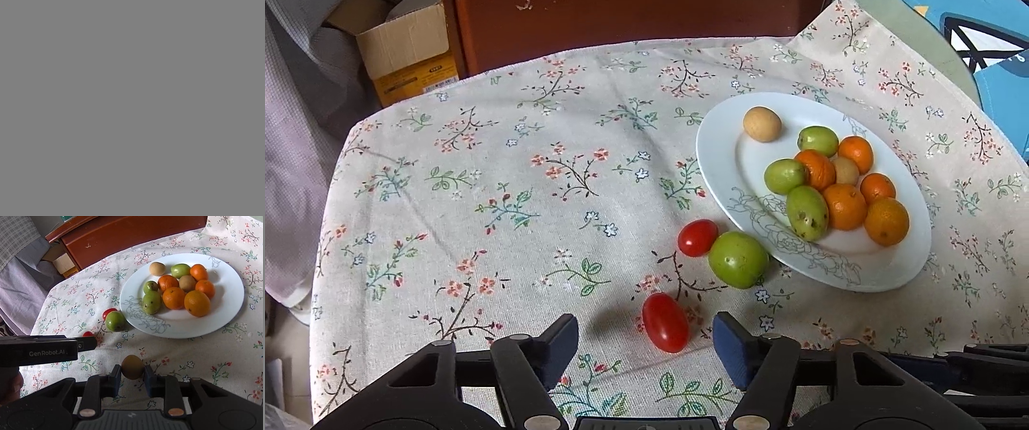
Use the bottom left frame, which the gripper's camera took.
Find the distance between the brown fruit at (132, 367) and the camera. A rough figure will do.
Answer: Roughly 14 centimeters.
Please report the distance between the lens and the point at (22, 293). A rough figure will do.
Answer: Roughly 51 centimeters.
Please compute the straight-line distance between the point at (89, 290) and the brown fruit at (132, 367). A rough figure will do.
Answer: Roughly 27 centimeters.
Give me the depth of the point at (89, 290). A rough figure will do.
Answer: Roughly 35 centimeters.
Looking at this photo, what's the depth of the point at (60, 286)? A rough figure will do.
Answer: Roughly 44 centimeters.
